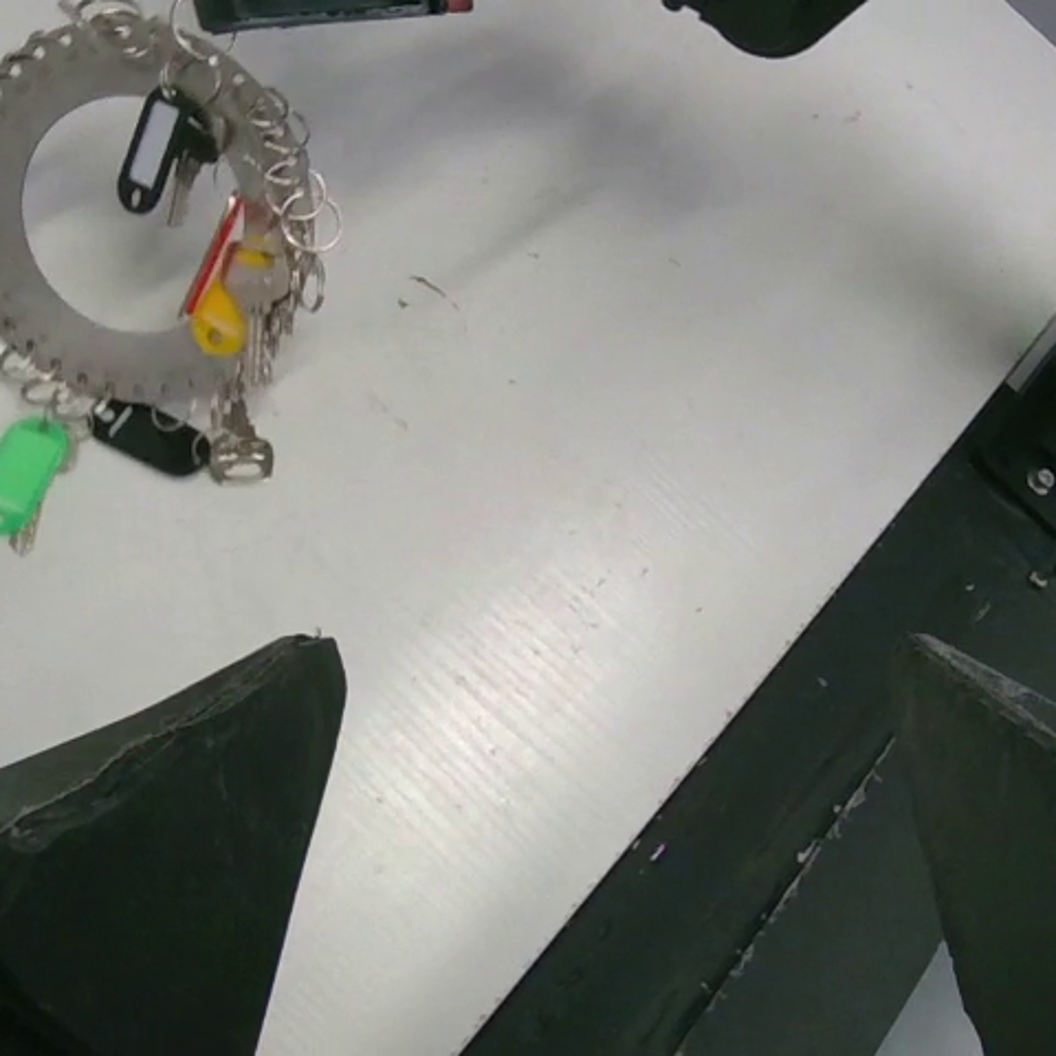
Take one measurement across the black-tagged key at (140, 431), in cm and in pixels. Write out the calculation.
Actual size ≈ 4.6 cm
Edge pixels: (95, 408), (205, 464)
Apparent size = sqrt((205 - 95)^2 + (464 - 408)^2) = 123 px
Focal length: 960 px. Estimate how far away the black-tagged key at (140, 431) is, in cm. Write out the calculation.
Distance = focal length * actual size / apparent size = 960 * 4.6 / 123 = 35.9 cm
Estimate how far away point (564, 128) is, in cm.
48.0
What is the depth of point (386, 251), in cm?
42.5
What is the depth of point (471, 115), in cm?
46.5
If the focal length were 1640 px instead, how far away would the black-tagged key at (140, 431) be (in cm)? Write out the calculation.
Distance = focal length * actual size / apparent size = 1640 * 4.6 / 123 = 61.3 cm
